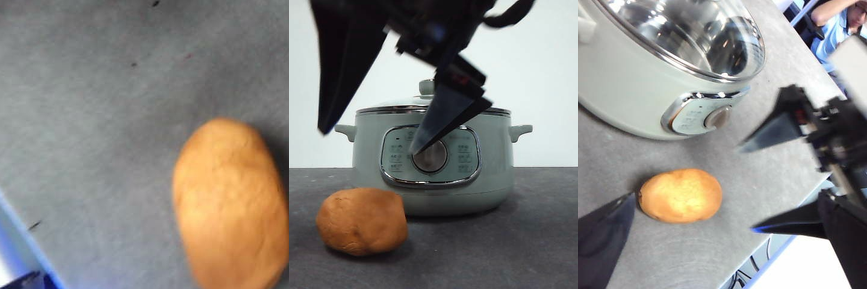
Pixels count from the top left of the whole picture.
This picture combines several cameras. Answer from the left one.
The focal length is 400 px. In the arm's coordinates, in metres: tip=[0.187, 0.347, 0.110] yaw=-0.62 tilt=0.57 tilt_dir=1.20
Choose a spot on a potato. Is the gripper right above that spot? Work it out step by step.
Potato: at (233, 210)
Going straight down, the gripper lands at: (207, 281)
Error right in the picture ≈ 0.013 m
Error up in the picture ≈ 0.032 m
Picture right, in the arm's axes = (cos(yaw), sin(yaw)) = (cos(-0.62), sin(-0.62)) = (0.814, -0.581)
Picture up, in the arm's axes = (-sin(yaw), cos(yaw)) = (0.581, 0.814)
Move = error right × picture right + error up × picture up = 0.013 × (0.814, -0.581) + 0.032 × (0.581, 0.814) = (0.029, 0.018) m
New position = tip + move = (0.187, 0.347) + (0.029, 0.018) = (0.216, 0.365) m
Distance to move = √(0.029² + 0.018²) = 0.034 m
Lined up (within 0.02 m)? 0.034 ≥ 0.02, so no
